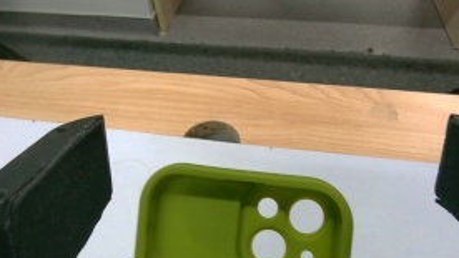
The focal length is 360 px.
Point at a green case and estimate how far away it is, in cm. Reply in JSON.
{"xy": [220, 212], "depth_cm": 13.6}
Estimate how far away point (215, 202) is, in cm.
13.7
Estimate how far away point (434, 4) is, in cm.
160.8
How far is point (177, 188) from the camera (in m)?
0.136
